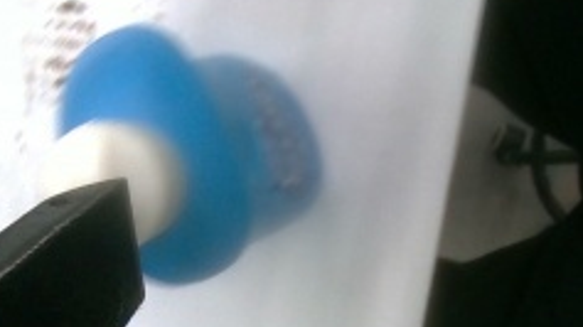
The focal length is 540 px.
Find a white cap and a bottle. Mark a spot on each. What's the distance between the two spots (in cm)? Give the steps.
White cap: at (109, 148), depth ≈ 10.9 cm
Bottle: at (178, 124), depth ≈ 14.8 cm
Offset across the image ≈ 0.9 cm
Depth offset = 14.8 − 10.9 = 3.9 cm
Total distance = √(offset across the image² + depth offset²) = √(0.9² + 3.9²) = 4.0 cm
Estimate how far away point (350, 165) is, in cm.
31.3
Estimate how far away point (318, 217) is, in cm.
31.8
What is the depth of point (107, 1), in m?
0.315
